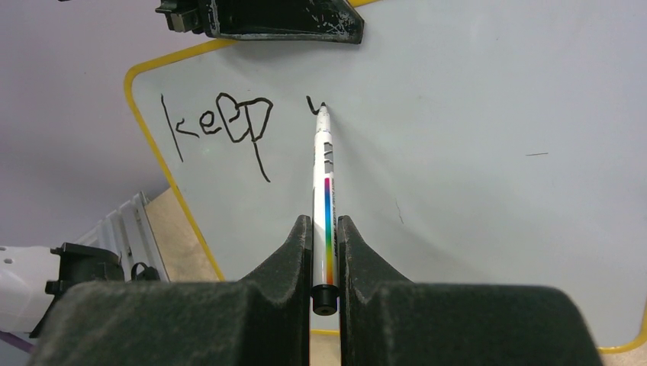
what is distance of the spot at (452, 312) to the camera
I need it in m. -> 0.033 m
The spot at (450, 114) or the spot at (13, 122), which one's closer? -> The spot at (450, 114)
What is the true 3D distance from the spot at (91, 236) to the spot at (13, 122) in m? -> 0.227 m
Need to know the nearer one: the spot at (358, 284) or the spot at (91, 236). -> The spot at (358, 284)
